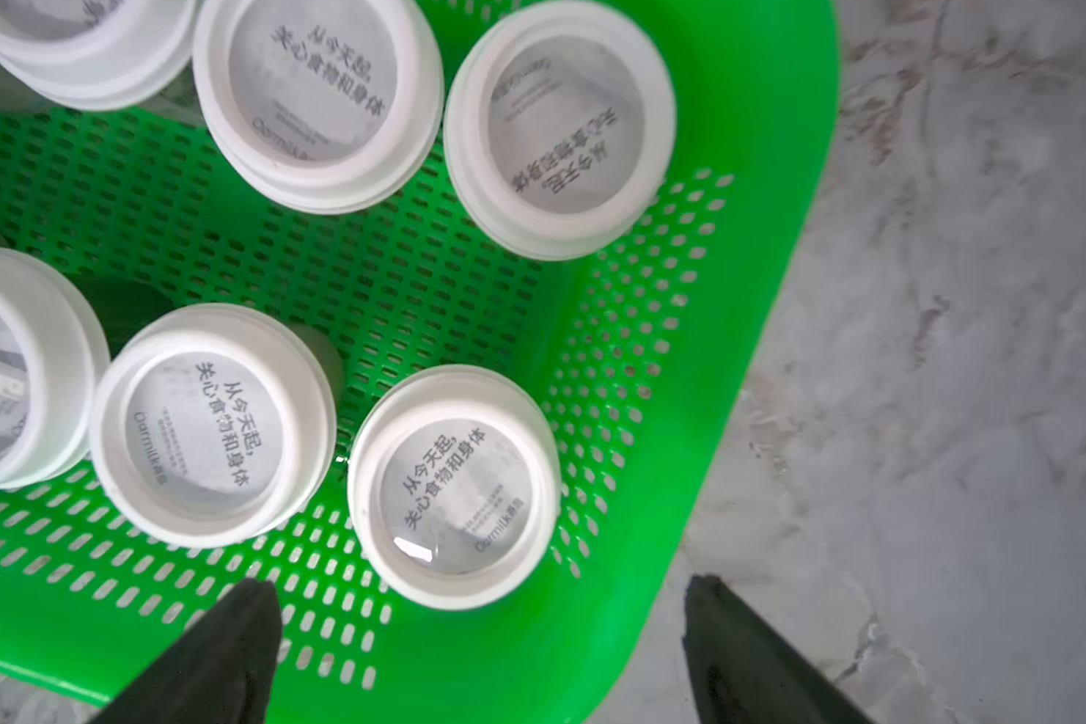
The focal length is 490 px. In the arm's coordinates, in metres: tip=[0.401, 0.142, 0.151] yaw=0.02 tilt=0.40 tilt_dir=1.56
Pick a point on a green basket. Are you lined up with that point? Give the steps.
Green basket: at (25, 582)
Going straight down, the gripper lands at: (482, 476)
Gap right in the picture ≈ -0.136 m
Gap up in the picture ≈ -0.026 m
Picture right, in the arm's axes = (cos(yaw), sin(yaw)) = (cos(0.02), sin(0.02)) = (1.000, 0.020)
Picture up, in the arm's axes = (-sin(yaw), cos(yaw)) = (-0.020, 1.000)
Move = gap right × picture right + gap up × picture up = -0.136 × (1.000, 0.020) + (-0.026) × (-0.020, 1.000) = (-0.135, -0.029) m
New position = tip + move = (0.401, 0.142) + (-0.135, -0.029) = (0.266, 0.113) m
Distance to move = √((-0.135)² + (-0.029)²) = 0.138 m
Lined up (within 0.02 m)? 0.138 ≥ 0.02, so no
